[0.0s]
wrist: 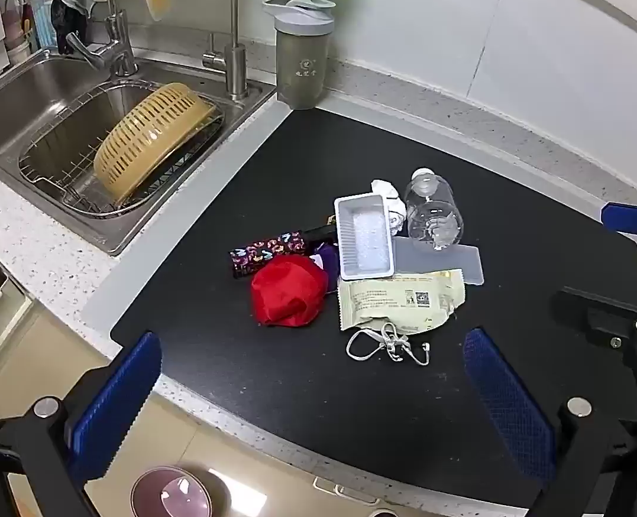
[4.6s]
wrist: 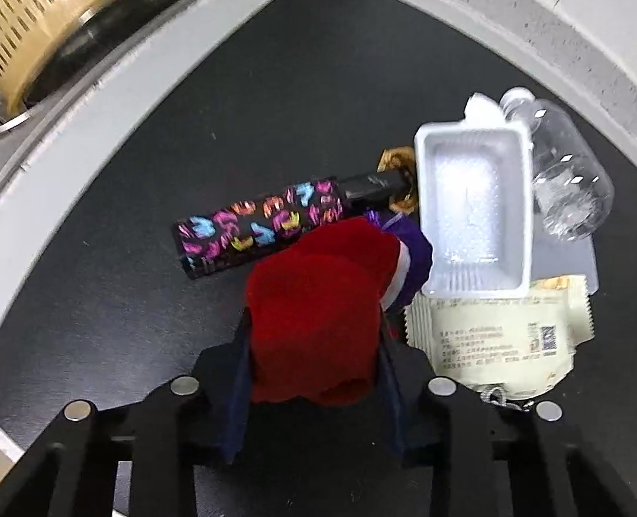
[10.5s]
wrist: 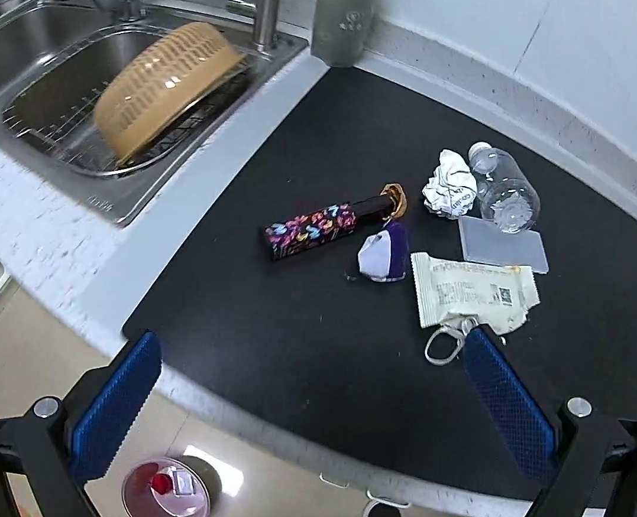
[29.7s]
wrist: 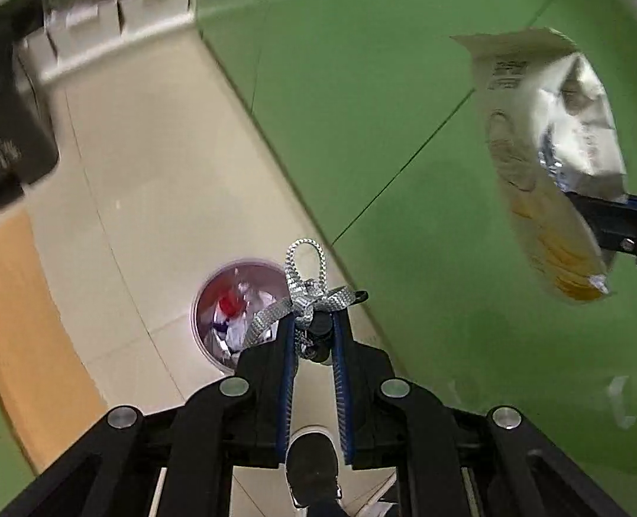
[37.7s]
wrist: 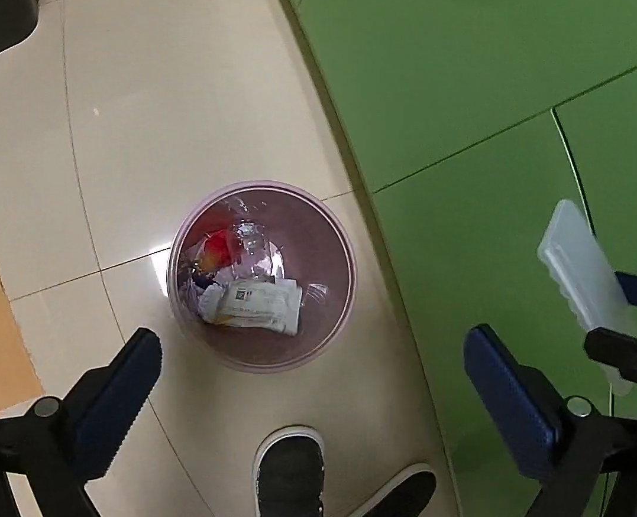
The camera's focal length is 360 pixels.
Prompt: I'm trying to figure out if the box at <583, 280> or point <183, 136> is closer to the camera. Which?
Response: box at <583, 280>

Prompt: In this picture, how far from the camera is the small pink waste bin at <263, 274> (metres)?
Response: 0.557

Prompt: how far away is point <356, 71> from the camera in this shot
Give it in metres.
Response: 0.508

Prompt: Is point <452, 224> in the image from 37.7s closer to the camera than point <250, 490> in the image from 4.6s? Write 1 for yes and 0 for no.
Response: 0

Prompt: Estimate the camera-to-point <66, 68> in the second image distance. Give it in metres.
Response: 0.184

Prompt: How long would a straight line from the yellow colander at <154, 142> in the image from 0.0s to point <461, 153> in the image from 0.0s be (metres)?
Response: 0.448

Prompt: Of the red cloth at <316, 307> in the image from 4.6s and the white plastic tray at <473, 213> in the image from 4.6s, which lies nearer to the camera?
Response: red cloth

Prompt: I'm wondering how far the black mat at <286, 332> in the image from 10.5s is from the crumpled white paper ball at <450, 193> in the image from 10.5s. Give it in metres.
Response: 0.190

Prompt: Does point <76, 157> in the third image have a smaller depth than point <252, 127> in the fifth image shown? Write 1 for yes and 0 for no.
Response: 1

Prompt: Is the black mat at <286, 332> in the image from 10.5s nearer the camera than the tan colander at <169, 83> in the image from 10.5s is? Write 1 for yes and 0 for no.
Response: 1

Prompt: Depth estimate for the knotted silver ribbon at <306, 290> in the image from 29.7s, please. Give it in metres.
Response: 0.123

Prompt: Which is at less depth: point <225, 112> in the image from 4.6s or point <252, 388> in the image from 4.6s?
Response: point <252, 388> in the image from 4.6s

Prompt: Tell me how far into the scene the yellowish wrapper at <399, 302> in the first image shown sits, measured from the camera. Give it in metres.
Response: 0.334

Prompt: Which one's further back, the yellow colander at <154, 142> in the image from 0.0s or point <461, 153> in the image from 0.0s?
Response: point <461, 153> in the image from 0.0s

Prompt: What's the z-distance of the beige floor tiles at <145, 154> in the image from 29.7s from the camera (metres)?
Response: 0.830

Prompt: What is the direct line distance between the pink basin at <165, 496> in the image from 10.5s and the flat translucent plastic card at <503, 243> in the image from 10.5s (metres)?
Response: 0.997

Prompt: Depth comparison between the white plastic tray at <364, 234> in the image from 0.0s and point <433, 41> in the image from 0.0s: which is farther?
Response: point <433, 41> in the image from 0.0s

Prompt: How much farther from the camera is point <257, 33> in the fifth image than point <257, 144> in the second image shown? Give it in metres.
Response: 0.420

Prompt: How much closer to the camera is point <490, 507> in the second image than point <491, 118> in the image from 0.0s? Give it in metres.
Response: 0.465

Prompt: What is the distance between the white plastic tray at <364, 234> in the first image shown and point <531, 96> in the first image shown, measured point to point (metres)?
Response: 0.381

